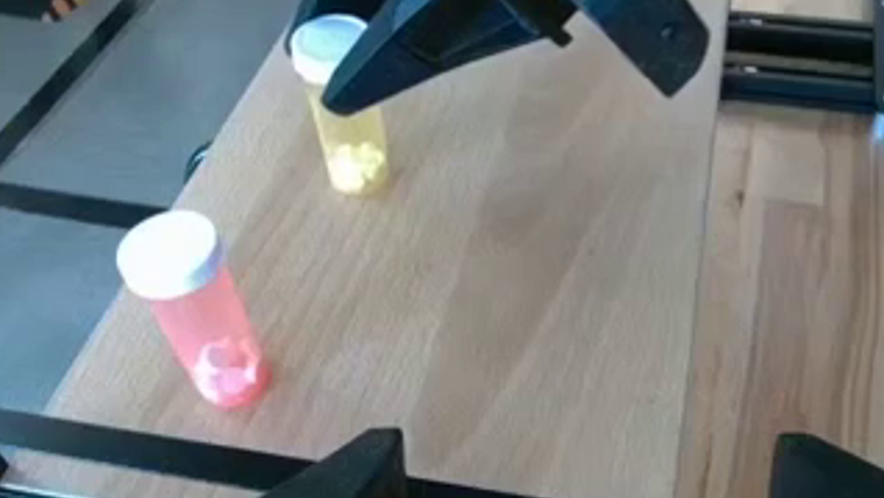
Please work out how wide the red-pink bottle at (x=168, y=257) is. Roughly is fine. 0.02 meters.
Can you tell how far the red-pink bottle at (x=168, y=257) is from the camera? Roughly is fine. 0.24 meters.
